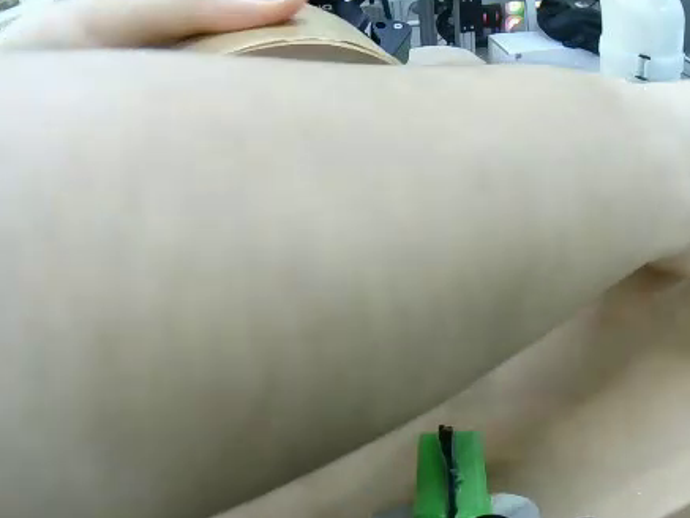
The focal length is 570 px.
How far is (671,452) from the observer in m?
0.15

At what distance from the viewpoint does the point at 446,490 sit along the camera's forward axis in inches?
4.65

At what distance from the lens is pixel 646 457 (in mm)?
153

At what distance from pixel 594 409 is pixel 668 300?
0.06 meters

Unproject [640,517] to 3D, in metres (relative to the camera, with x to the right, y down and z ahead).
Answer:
(0.086, 0.075, 0.139)

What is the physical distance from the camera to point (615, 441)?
6.28 inches

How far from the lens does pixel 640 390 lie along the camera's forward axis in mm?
171

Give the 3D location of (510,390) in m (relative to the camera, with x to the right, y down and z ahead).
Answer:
(0.055, 0.044, 0.180)

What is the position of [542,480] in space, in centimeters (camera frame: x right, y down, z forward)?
(5.8, 6.5, 15.2)

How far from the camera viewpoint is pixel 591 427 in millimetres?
165

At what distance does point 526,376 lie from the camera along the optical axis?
0.18 meters

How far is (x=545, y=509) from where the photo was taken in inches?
5.72

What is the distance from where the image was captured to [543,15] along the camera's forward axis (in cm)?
203.5
